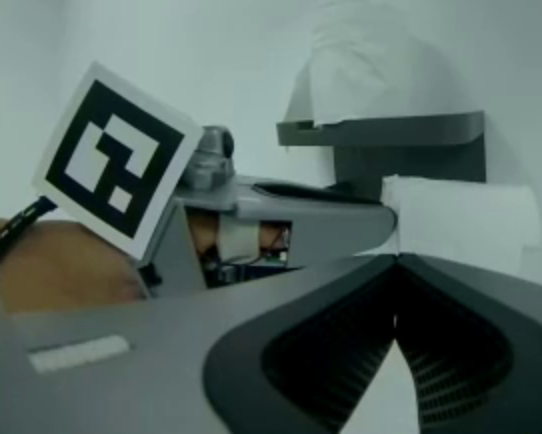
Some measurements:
Q: Tell me which of pixel (435, 279) and pixel (191, 203) is more distant from the lens.
A: pixel (191, 203)
Q: Tell me which of pixel (157, 27) and pixel (523, 317) is more distant from the lens.
A: pixel (157, 27)
Q: Tell me which of pixel (401, 101) and pixel (315, 121) is more distant from the lens.
A: pixel (315, 121)
Q: does pixel (525, 41) sit further than 300 millimetres away from the lens
Reply YES or NO.
A: NO
